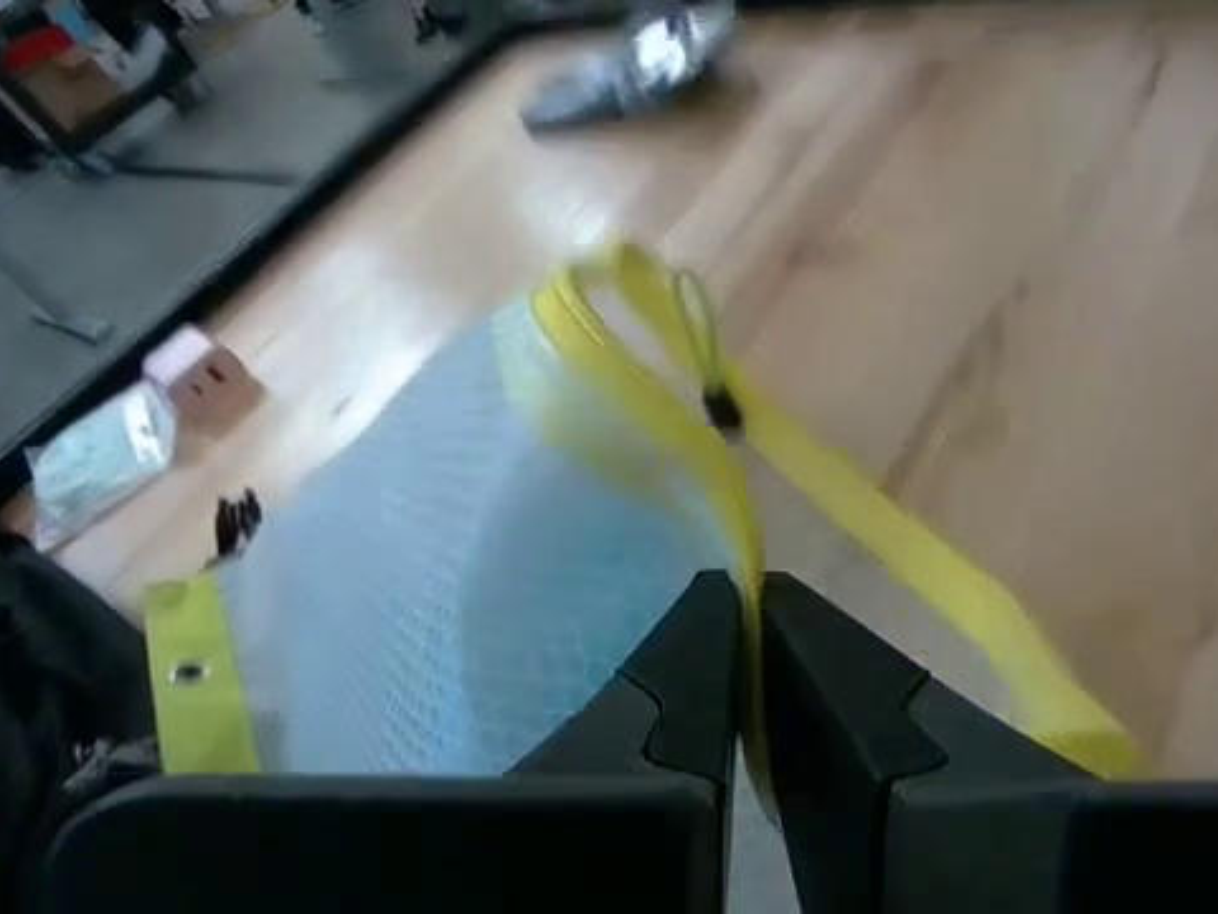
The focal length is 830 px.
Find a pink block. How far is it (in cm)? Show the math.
Position in the image: (194, 369)
Edges: (171, 396), (223, 348)
Span in the image = √((223 − 171)² + (396 − 348)²) = 71 px
Real span ≈ 3.9 cm
Distance = focal length × real span / span in the image = 830 × 3.9 / 71 = 45.6 cm
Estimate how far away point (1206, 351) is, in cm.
25.8
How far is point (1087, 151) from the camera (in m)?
0.340
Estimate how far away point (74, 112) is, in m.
3.627
